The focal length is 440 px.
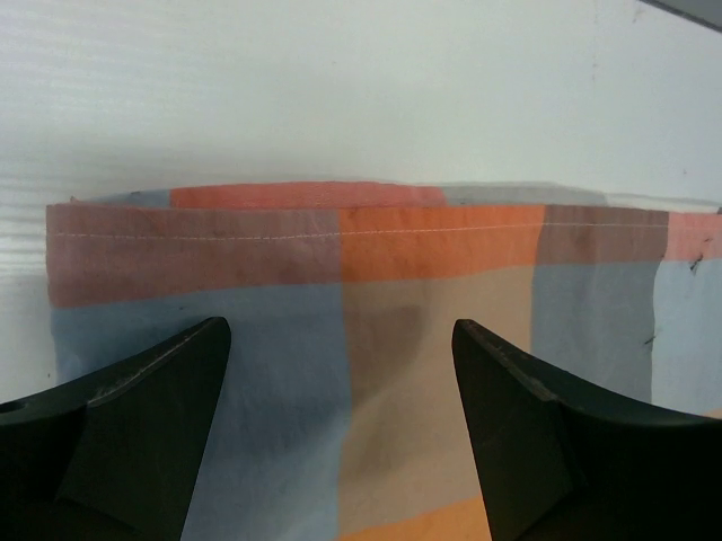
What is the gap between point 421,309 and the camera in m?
0.186

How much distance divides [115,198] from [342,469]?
12.8 centimetres

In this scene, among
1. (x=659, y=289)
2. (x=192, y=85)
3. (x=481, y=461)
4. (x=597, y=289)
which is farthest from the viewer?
(x=659, y=289)

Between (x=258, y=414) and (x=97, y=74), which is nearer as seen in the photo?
(x=97, y=74)

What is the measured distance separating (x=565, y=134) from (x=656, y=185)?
82mm

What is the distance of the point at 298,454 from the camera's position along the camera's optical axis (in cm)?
16.4

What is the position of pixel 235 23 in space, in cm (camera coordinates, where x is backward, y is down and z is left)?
(-14.9, -8.7, 4.1)

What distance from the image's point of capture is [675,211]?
26.8cm

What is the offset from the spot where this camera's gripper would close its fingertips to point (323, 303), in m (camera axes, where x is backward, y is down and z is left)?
(-0.017, -0.007, 0.007)

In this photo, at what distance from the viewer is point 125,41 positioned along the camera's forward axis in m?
0.134

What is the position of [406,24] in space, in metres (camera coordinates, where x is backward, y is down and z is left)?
(-0.179, -0.104, -0.020)

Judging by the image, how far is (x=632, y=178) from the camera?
249 millimetres

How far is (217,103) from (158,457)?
0.110 metres

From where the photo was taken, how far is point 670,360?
0.898 feet

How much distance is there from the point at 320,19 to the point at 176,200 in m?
0.086

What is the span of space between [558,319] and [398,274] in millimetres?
100

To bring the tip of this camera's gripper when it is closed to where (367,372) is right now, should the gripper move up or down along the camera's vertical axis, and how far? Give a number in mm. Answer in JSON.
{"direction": "down", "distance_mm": 21}

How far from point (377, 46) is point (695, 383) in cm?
29.3

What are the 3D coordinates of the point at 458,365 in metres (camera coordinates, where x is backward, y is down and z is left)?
(-0.142, 0.028, -0.033)

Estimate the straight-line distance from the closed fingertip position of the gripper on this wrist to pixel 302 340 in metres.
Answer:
0.021

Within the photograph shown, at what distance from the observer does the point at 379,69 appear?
174 mm

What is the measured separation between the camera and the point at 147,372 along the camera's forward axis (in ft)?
0.311

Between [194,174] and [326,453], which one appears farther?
[326,453]

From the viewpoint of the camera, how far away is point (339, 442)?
172mm

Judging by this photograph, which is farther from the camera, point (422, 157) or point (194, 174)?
point (422, 157)

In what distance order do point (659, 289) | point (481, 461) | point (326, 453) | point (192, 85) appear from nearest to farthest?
1. point (481, 461)
2. point (192, 85)
3. point (326, 453)
4. point (659, 289)

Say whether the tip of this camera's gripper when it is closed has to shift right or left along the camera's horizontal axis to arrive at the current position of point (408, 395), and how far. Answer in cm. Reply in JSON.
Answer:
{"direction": "right", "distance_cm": 2.7}
